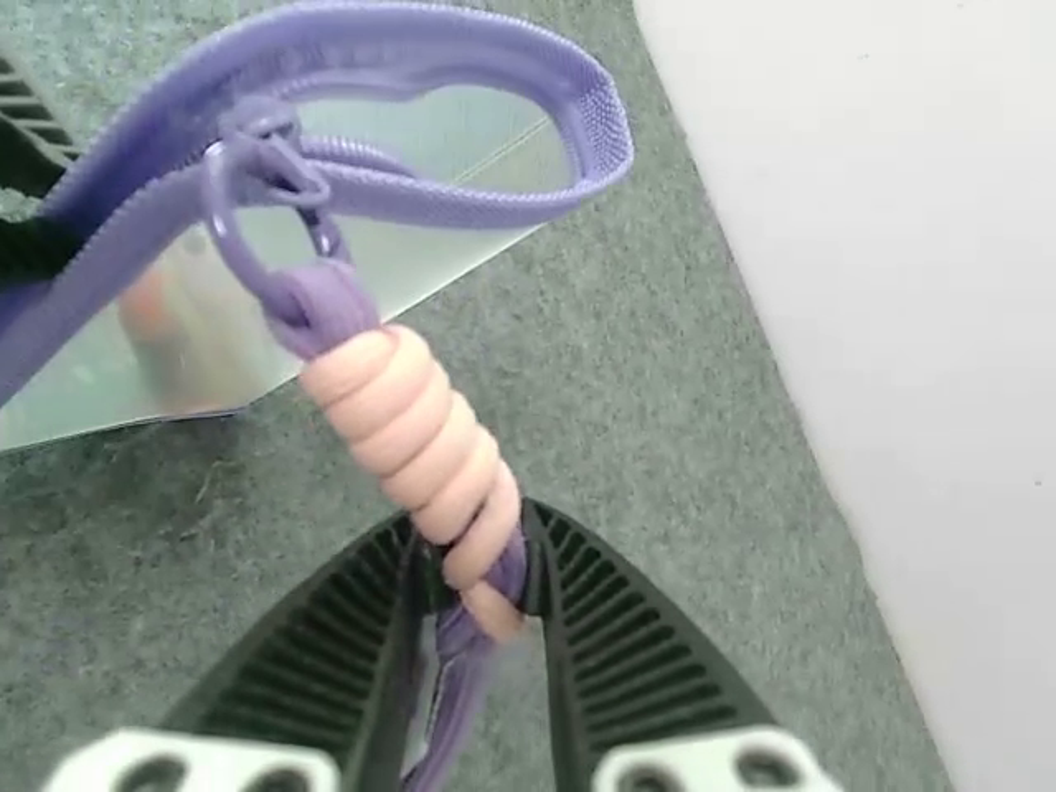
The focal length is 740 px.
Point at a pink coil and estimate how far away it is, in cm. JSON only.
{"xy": [408, 428], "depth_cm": 9.4}
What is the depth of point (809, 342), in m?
0.509
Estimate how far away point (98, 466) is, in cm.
28.2
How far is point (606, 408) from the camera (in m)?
0.431
